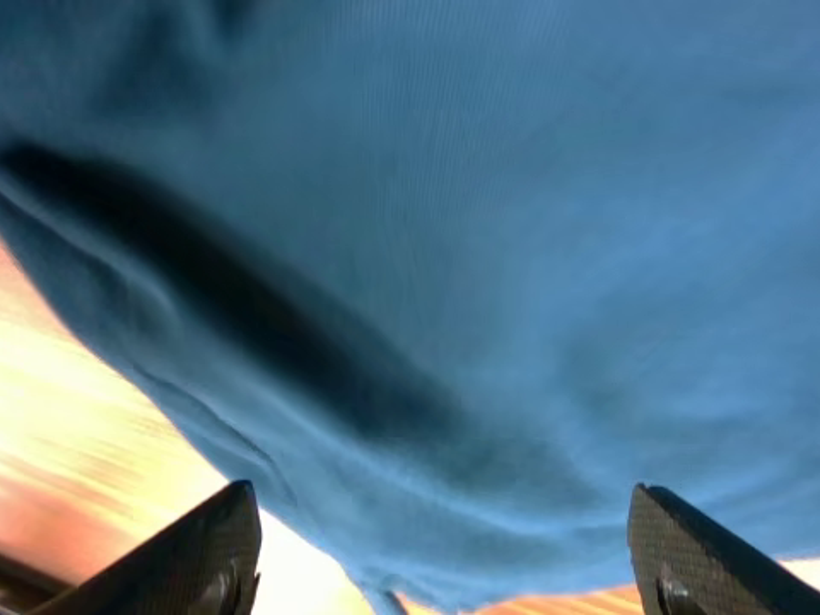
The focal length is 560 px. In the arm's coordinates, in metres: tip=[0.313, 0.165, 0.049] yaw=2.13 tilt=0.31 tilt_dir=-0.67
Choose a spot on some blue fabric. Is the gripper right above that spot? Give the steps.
Blue fabric: at (504, 257)
Going straight down, the gripper lands at: (525, 325)
Error right in the picture ~ -0.006 m
Error up in the picture ~ 0.018 m
Picture right, in the arm's axes = (cos(yaw), sin(yaw)) = (cos(2.13), sin(2.13)) = (-0.531, 0.848)
Picture up, in the arm's axes = (-sin(yaw), cos(yaw)) = (-0.848, -0.531)
Move = error right * picture right + error up * picture up = -0.006 * (-0.531, 0.848) + 0.018 * (-0.848, -0.531) = (-0.012, -0.015) m
Goal = tip + move = (0.313, 0.165) + (-0.012, -0.015) = (0.301, 0.150) m
Length of the move = sqrt((-0.012)**2 + (-0.015)**2) = 0.019 m
Lined up (within 0.02 m)? 0.019 < 0.02, so yes
